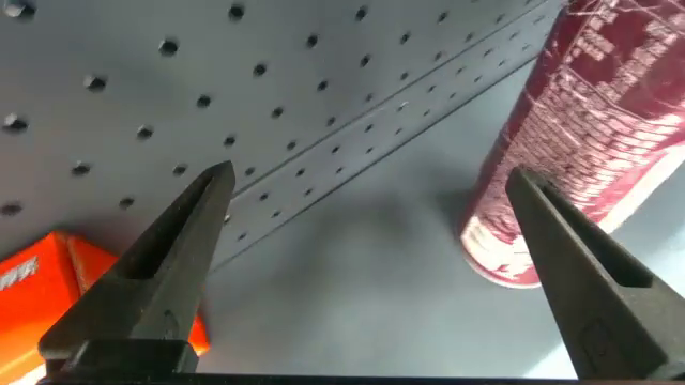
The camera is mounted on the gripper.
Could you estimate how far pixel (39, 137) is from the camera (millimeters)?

104 mm.

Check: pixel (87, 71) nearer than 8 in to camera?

Yes.

